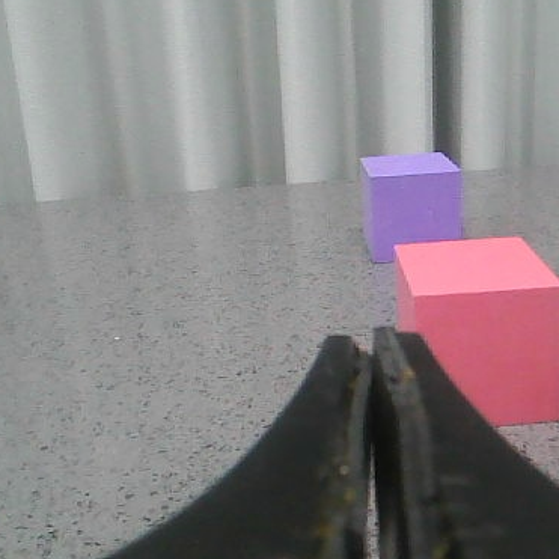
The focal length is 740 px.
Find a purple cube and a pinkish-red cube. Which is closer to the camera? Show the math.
Purple cube: at (409, 192), depth: about 48.1 cm
Pinkish-red cube: at (482, 300), depth: about 28.7 cm
Depths: 28.7 < 48.1
Closer to the camera: pinkish-red cube
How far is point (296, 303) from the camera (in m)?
0.436
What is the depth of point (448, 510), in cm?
6.9
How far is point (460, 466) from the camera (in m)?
0.078
